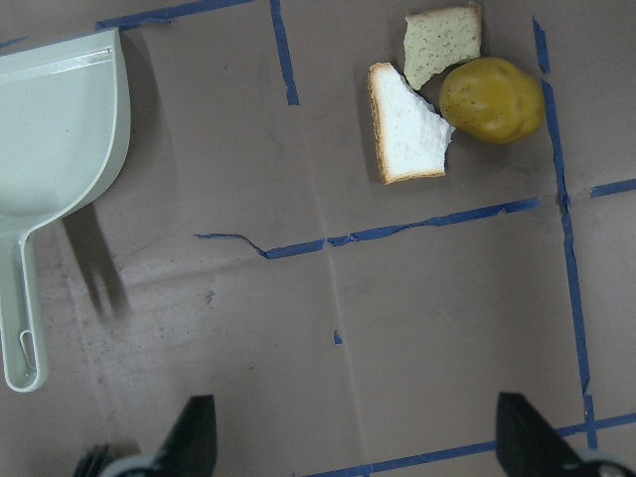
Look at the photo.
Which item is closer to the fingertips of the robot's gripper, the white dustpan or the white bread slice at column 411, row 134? the white bread slice
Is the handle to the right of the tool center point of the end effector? no
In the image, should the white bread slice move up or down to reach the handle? down
